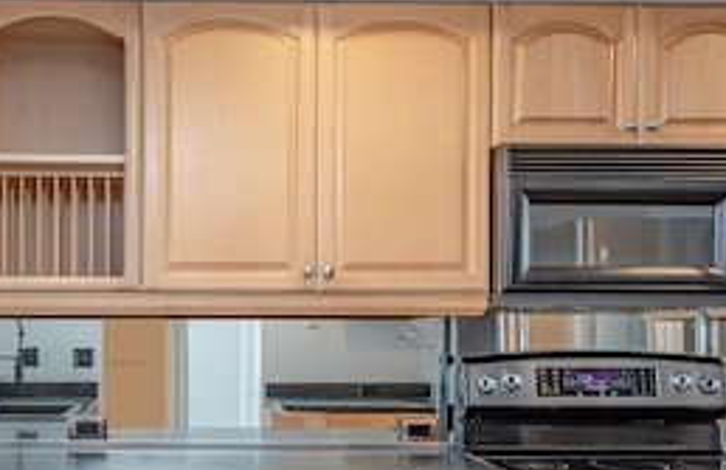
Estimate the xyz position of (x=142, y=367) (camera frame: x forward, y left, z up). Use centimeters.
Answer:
(233, 62, -37)

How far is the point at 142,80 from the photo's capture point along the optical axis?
6.97 feet

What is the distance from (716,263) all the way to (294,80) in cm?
113

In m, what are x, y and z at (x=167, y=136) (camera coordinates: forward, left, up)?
(2.13, 0.49, 0.24)

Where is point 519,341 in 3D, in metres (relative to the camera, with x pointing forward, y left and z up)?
(2.49, -0.40, -0.30)

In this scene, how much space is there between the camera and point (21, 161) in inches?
81.7

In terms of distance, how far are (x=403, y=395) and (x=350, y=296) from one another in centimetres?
45

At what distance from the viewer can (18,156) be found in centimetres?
207

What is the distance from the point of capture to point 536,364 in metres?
2.43

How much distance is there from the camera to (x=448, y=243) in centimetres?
227

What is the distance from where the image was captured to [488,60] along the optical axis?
2.33m

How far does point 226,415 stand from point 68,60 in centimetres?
107

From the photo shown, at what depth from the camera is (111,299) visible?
81.7 inches

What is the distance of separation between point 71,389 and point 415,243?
102 centimetres

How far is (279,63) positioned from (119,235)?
2.02 feet

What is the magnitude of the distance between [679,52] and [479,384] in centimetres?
96

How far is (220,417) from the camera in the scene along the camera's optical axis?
2.40 m

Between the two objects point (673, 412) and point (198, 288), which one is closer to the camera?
point (198, 288)

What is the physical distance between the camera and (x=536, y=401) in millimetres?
2410
